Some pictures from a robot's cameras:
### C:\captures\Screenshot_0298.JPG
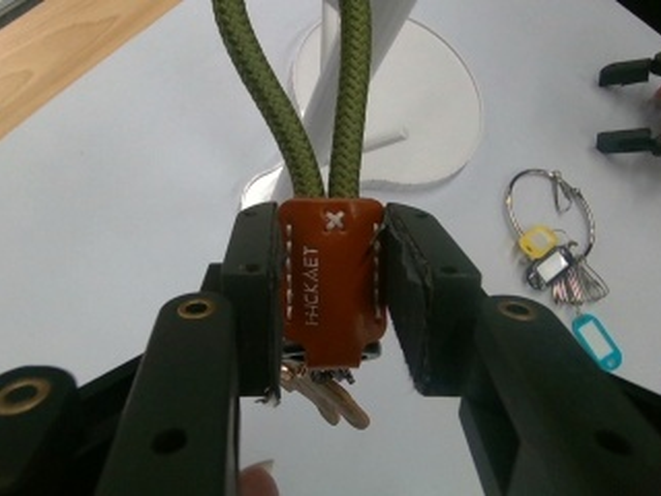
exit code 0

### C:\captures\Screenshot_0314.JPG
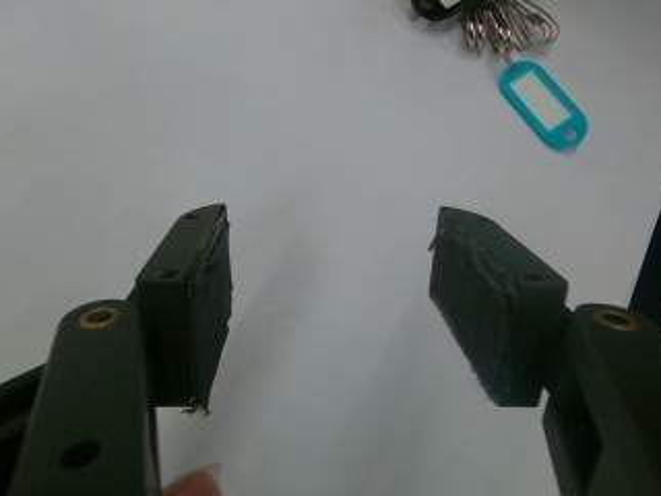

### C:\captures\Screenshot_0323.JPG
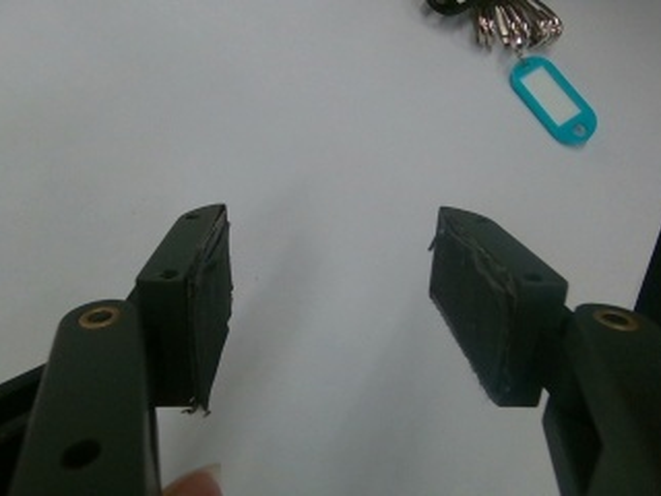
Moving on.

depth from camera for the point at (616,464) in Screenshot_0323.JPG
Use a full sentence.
The distance between the lens and the point at (616,464) in Screenshot_0323.JPG is 5.5cm.
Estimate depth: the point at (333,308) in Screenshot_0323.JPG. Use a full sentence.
The point at (333,308) in Screenshot_0323.JPG has a depth from the camera of 15.7cm.
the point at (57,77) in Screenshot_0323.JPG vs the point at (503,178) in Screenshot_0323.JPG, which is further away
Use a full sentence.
Looking at the point at (57,77) in Screenshot_0323.JPG and the point at (503,178) in Screenshot_0323.JPG, the one further back is the point at (503,178) in Screenshot_0323.JPG.
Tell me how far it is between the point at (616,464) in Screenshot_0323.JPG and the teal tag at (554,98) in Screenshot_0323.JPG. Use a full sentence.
The straight-line distance between the point at (616,464) in Screenshot_0323.JPG and the teal tag at (554,98) in Screenshot_0323.JPG is 19.7cm.
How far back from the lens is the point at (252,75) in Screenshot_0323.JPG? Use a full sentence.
The distance from the camera to the point at (252,75) in Screenshot_0323.JPG comes out to 18.2cm.
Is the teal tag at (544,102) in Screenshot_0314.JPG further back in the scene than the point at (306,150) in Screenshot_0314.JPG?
Yes
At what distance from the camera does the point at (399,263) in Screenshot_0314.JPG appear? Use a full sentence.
The point at (399,263) in Screenshot_0314.JPG appears at a camera distance of 17.0cm.
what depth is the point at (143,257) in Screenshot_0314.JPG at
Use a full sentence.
As far as I can tell, the point at (143,257) in Screenshot_0314.JPG is 14.7cm from the camera.
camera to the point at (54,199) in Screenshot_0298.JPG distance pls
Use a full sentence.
The camera depth at the point at (54,199) in Screenshot_0298.JPG is 28.5cm.
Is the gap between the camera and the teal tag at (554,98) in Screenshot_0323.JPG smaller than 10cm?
No
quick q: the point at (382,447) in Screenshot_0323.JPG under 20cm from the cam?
Yes
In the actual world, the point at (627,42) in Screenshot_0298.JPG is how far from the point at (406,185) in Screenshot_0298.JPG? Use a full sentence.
The actual distance between the point at (627,42) in Screenshot_0298.JPG and the point at (406,185) in Screenshot_0298.JPG is close to 35.2cm.
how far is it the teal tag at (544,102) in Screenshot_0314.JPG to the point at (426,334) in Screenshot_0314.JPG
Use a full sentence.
The Euclidean distance from the teal tag at (544,102) in Screenshot_0314.JPG to the point at (426,334) in Screenshot_0314.JPG measures 12.6cm.
